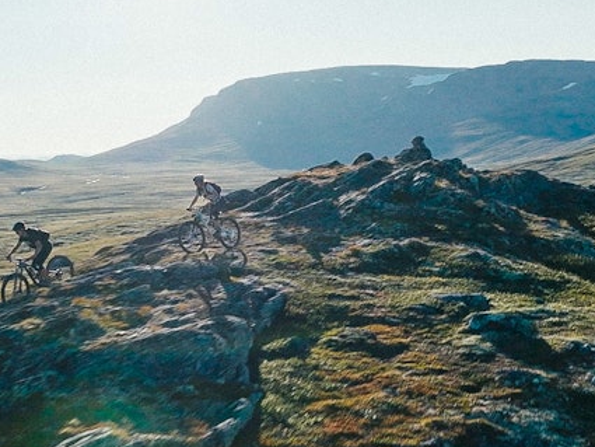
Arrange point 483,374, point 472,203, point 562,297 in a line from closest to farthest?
point 483,374, point 562,297, point 472,203

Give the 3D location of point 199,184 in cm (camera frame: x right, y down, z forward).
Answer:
(-545, -209, 3504)

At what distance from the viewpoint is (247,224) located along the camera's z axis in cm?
4738

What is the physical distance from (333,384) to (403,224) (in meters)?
21.1

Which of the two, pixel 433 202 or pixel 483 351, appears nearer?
pixel 483 351

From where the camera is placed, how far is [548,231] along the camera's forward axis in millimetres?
42246

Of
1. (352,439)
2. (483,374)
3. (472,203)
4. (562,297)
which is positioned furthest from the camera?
(472,203)

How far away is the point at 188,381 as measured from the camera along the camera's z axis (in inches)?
888

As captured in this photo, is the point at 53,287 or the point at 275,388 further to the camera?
the point at 53,287

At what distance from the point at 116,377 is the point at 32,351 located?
14.9 feet

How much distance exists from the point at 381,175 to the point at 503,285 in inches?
782

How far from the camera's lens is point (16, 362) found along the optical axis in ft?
78.1

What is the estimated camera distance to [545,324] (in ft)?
89.3

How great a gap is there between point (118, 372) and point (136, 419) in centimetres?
353

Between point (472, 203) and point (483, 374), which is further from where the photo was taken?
point (472, 203)

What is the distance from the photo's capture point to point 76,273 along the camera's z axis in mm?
39812

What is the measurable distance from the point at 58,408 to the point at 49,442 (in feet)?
7.18

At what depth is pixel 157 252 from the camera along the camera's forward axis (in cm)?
4007

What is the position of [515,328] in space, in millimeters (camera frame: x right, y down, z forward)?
(7427, 3803, 26234)

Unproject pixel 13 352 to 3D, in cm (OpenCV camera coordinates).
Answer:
(-1153, 536, 2452)

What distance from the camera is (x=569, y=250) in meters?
39.5

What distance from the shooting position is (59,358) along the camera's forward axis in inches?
943

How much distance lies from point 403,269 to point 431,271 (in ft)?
4.48
